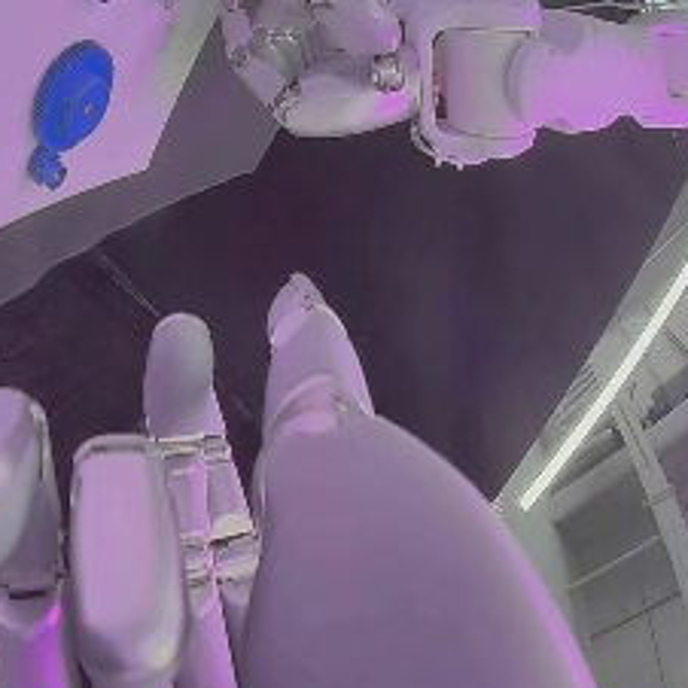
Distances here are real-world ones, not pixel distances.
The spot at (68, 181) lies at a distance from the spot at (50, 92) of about 10 cm.
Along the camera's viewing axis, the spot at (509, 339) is 125 cm out.
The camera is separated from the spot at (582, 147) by 116 cm.
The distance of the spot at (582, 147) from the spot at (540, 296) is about 41 cm.
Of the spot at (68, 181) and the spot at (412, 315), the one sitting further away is the spot at (412, 315).
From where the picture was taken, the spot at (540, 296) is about 124 cm away.
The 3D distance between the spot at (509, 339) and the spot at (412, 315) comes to 33 cm.
